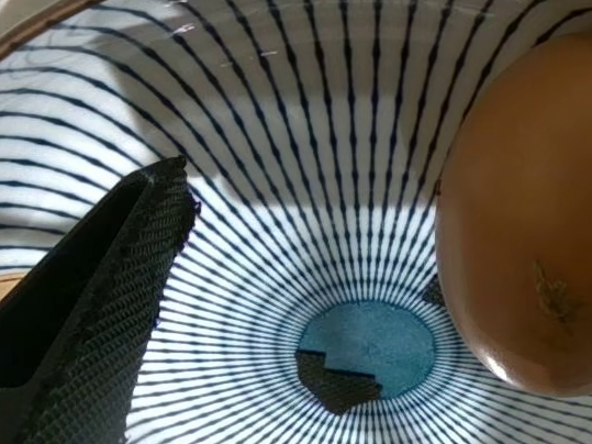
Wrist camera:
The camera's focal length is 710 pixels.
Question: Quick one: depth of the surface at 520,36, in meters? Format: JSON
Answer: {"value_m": 0.115}

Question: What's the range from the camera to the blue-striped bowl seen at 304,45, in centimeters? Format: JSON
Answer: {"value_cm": 12.2}

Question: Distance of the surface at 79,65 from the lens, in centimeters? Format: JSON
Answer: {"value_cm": 12.5}

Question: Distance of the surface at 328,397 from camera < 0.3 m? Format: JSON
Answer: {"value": true}

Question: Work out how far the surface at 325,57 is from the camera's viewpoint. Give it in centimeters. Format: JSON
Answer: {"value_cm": 12.3}

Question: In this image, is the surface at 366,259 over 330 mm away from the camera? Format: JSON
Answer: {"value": false}

